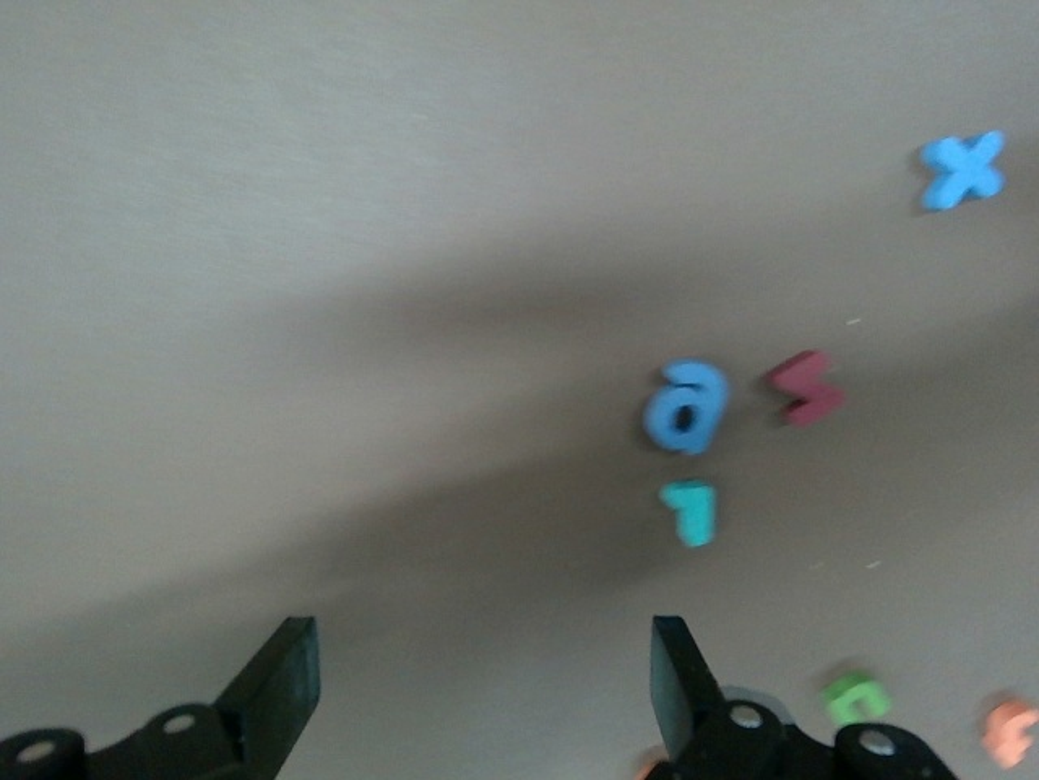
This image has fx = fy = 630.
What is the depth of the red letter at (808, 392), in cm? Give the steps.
Real size: about 2.7 cm
Endpoints: (789, 358), (822, 416)
Apparent size = sqrt((822 - 789)^2 + (416 - 358)^2) = 67 px
Depth = focal length * real size / apparent size = 630 * 2.7 / 67 = 25.4 cm
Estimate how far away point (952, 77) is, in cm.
22.2
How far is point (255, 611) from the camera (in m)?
0.24
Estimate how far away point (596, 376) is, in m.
0.23
